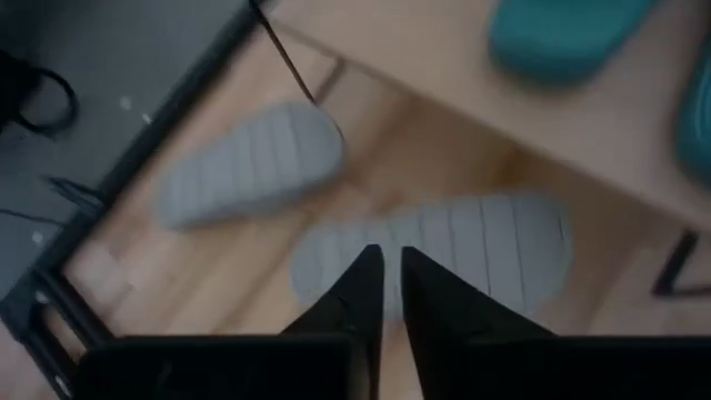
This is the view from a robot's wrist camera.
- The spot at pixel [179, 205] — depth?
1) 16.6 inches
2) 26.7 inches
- 1) 16.6 inches
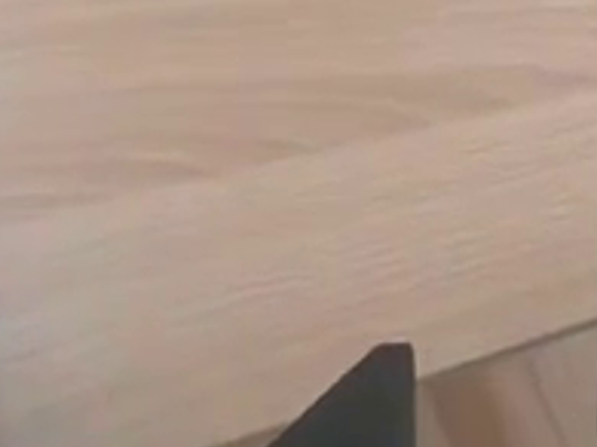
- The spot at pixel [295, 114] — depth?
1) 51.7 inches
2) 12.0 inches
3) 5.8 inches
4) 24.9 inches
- 2) 12.0 inches
